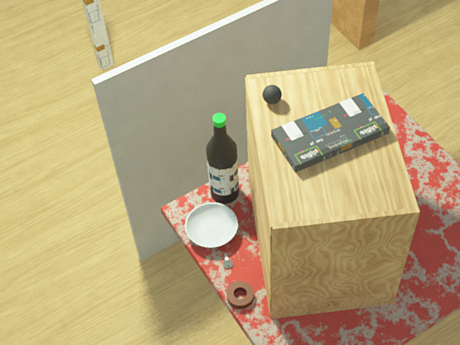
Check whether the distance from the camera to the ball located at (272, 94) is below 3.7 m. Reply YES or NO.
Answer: YES
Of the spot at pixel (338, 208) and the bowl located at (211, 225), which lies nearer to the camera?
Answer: The spot at pixel (338, 208)
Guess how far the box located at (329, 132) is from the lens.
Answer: 1.62 m
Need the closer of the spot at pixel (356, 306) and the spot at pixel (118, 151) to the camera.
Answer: The spot at pixel (356, 306)
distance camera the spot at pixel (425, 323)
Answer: 1.81 m
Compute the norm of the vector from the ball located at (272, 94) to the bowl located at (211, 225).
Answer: 0.46 m
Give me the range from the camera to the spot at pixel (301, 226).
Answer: 1.52 m
